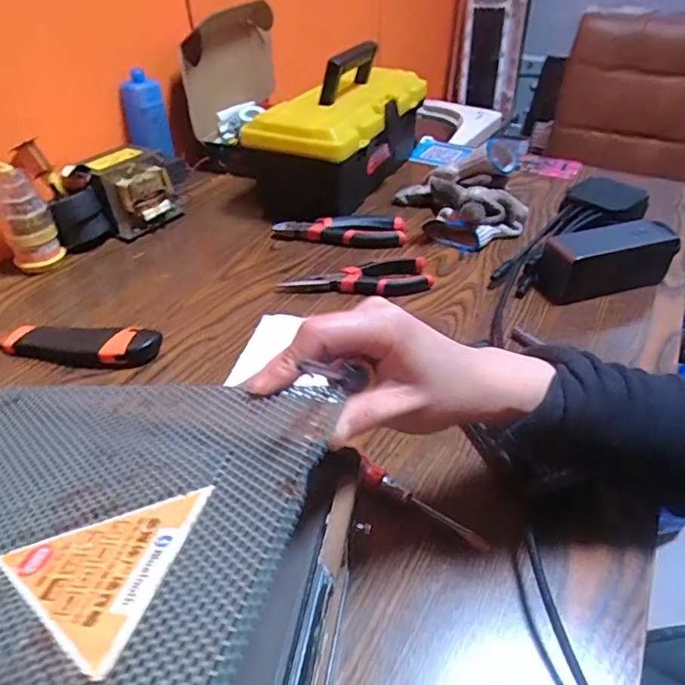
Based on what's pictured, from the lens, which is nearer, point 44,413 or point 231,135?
point 44,413

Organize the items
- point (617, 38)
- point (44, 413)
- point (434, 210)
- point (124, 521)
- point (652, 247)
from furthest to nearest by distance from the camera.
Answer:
point (617, 38)
point (434, 210)
point (652, 247)
point (44, 413)
point (124, 521)

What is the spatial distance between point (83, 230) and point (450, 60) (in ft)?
5.261

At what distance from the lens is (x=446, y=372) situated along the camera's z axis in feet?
0.883

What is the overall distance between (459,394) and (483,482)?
13.0 cm

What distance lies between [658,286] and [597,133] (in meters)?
0.698

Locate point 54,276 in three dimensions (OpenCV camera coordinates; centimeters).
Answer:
(-31.8, -7.3, 59.9)

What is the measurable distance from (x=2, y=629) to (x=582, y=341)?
49.0 centimetres

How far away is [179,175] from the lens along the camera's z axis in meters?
0.708

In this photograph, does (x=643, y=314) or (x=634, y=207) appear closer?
(x=643, y=314)

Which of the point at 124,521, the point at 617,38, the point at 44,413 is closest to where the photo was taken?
the point at 124,521

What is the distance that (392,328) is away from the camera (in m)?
0.255

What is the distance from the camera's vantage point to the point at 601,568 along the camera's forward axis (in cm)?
33.6

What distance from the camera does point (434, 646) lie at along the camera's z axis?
1.006ft

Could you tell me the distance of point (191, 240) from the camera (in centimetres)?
66.7

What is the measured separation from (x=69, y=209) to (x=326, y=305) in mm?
317

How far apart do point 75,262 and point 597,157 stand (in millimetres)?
1072

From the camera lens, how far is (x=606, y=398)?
0.292m

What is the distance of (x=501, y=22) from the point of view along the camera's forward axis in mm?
1371

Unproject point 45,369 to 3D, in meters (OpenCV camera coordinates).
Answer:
(-0.266, 0.024, 0.486)

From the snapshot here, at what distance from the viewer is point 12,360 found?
48.9 cm

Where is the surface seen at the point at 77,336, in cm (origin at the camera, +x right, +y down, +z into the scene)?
(-24.2, -0.6, 49.4)
